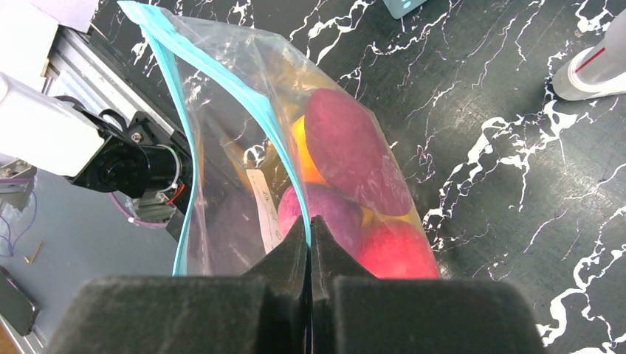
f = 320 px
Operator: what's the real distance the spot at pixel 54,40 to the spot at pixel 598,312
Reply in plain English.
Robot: approx 32.5 inches
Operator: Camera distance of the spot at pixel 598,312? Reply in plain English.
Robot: The depth is 11.0 inches.
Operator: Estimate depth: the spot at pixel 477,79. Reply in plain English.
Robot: About 12.1 inches from the camera.
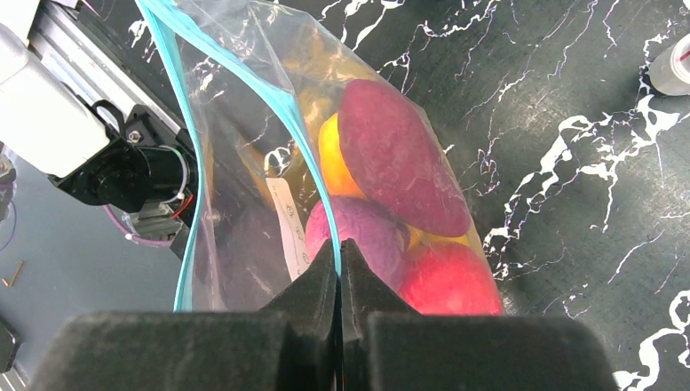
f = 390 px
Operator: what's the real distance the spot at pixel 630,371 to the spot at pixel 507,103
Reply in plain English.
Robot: approx 8.9 inches
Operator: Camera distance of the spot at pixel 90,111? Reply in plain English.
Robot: The depth is 11.6 inches.
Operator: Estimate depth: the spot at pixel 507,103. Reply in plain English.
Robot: About 12.3 inches from the camera.
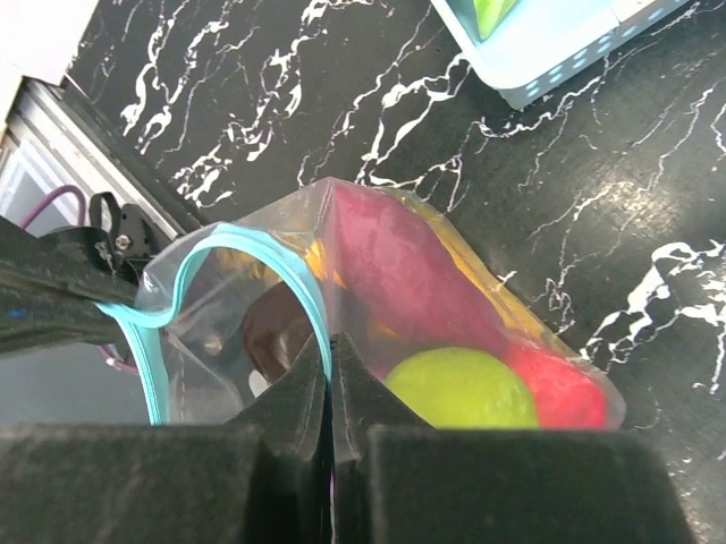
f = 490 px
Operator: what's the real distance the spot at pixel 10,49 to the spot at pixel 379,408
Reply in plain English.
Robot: approx 25.0 inches
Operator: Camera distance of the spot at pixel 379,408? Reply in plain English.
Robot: The depth is 3.5 inches.
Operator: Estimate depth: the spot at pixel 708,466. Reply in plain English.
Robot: About 11.8 inches from the camera.
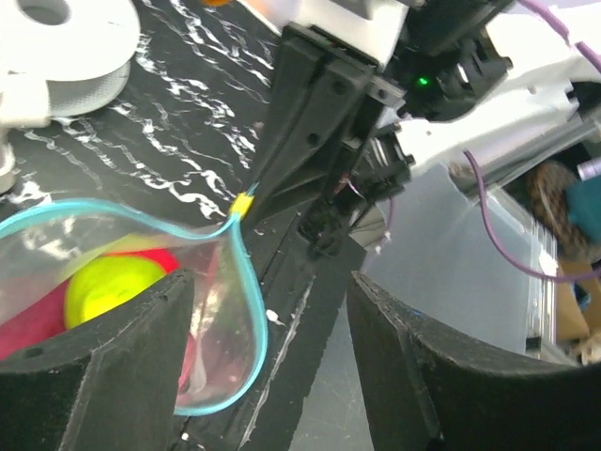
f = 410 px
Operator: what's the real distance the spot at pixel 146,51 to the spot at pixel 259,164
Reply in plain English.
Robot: approx 16.5 inches
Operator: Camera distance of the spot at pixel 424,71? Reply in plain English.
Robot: The depth is 12.6 inches.
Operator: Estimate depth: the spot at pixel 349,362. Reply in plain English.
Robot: About 21.4 inches from the camera.
